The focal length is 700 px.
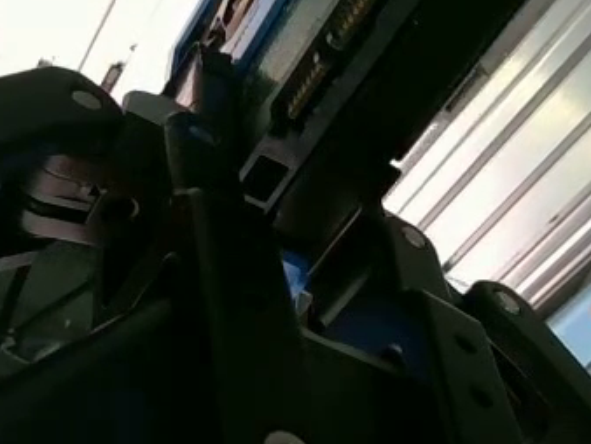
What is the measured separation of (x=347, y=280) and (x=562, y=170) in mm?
400

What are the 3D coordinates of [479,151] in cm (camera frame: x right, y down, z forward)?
(12.1, -4.8, 47.3)

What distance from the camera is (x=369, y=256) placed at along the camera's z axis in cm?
12.4

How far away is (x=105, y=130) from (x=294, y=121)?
0.105ft

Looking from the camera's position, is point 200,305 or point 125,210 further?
point 125,210

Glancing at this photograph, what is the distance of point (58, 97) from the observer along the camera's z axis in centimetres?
10.2

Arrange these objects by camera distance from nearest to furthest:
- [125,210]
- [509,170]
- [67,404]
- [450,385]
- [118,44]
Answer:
[67,404]
[450,385]
[125,210]
[118,44]
[509,170]

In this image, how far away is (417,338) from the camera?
100mm

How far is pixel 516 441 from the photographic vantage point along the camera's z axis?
0.286 ft

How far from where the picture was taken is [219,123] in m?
0.126

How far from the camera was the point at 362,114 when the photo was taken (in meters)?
0.114

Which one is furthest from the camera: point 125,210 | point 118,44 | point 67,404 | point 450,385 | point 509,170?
point 509,170

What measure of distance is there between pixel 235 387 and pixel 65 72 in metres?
0.064

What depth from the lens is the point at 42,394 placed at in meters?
0.067

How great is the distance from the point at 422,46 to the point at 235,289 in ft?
0.165

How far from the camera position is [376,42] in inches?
4.25

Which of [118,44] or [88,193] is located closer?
[88,193]

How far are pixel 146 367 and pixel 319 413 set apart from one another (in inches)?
0.76

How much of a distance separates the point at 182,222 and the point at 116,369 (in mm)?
25

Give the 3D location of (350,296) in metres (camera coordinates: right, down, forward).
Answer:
(0.009, 0.013, 0.124)

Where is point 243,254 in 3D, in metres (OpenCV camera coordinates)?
(-0.007, 0.004, 0.090)

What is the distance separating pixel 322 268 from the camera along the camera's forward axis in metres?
0.131

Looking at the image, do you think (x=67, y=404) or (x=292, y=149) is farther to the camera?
(x=292, y=149)
